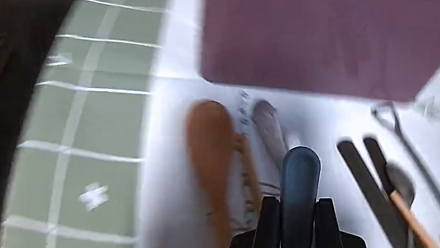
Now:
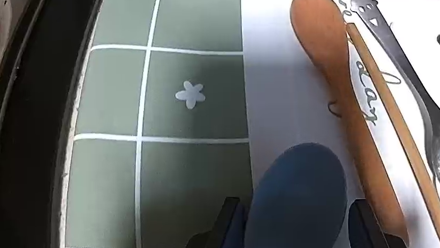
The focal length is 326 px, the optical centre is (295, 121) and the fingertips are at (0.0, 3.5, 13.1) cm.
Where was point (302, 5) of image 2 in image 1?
[195, 118]
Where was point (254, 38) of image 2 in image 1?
[154, 145]
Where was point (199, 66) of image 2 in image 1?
[106, 169]
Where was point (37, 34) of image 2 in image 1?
out of view
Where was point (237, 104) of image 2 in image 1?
[132, 207]
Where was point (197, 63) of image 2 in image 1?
[104, 166]
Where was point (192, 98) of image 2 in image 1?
[98, 198]
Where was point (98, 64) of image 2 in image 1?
[27, 158]
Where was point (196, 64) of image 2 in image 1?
[103, 167]
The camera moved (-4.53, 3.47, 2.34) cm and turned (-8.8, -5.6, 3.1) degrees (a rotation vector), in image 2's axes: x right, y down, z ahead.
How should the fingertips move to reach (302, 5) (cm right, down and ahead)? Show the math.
Same point in image 1: (195, 118)
Lens distortion: small
Corrected for the turn = (195, 118) rotated by (8.8, 5.6, -3.1) degrees = (227, 73)
Disparity in x = 227 - 302 = -75 px
Pixels from centre = 227 - 295 = -68 px
Depth = (focal length * move right - pixels from centre * move ahead) / disparity = (326 * (-4.53) - (-68) * 2.34) / (-75) = (-1476.78 - (-159.12)) / (-75) = -1317.66 / (-75) = 17.6 cm
Right of the camera ≈ 0.4 cm
Down from the camera ≈ -6.6 cm
From the fingertips = (right, down, depth) - fingertips = (0.4, -6.6, 17.6) - (0.0, 3.5, 13.1) = (0.4, -10.1, 4.5) cm
Between the fingers? no
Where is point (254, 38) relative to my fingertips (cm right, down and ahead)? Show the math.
Same point in image 1: (154, 145)
Lens distortion: too large to triangulate
Depth by eye ≈ 16.8 cm
Right of the camera ≈ -2.2 cm
Down from the camera ≈ -4.4 cm
From the fingertips = (right, down, depth) - fingertips = (-2.2, -4.4, 16.8) - (0.0, 3.5, 13.1) = (-2.2, -7.9, 3.7) cm
Between the fingers? no
